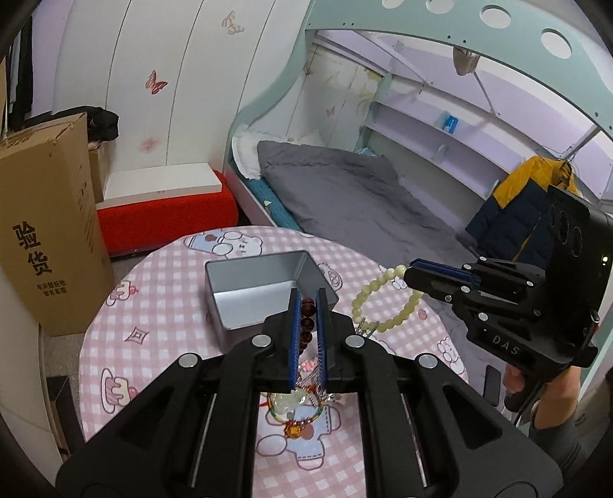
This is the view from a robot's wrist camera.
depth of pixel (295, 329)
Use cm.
About 8.8cm from the camera.
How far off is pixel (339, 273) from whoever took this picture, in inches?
16.4in or so.
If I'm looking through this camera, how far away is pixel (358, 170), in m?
The camera is 1.465m from pixel (358, 170).
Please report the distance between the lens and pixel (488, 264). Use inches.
The depth is 6.2in.
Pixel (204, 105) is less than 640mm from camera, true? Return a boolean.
False
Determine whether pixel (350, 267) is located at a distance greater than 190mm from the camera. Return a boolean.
True
